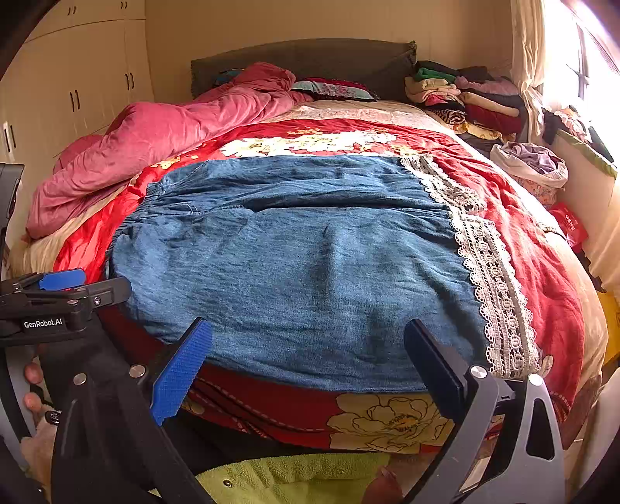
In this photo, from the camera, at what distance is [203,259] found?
23.3 cm

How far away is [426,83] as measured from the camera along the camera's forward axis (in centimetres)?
123.1

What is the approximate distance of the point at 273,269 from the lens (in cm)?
21.7

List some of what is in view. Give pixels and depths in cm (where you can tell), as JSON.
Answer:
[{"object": "rumpled pink duvet", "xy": [163, 136], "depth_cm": 50.7}, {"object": "lace hems", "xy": [492, 279]}]

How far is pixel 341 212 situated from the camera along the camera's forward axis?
0.880 feet

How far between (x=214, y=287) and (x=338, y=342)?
122 mm

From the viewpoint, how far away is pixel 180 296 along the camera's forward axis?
0.665 feet

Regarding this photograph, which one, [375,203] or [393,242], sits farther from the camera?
[375,203]

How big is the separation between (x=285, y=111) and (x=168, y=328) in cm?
121.2

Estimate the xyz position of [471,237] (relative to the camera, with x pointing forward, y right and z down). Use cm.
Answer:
(22.3, 18.5, -2.0)

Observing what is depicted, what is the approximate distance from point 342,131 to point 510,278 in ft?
1.859

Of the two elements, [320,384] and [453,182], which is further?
[453,182]

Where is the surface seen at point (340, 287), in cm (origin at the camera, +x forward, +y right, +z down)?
(19.5, 2.7, 2.7)

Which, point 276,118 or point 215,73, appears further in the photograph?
point 215,73

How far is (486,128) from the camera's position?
3.814ft

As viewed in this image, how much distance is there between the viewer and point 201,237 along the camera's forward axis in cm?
25.2

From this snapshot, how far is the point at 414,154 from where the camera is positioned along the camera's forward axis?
430 mm

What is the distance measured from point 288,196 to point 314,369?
0.642 ft
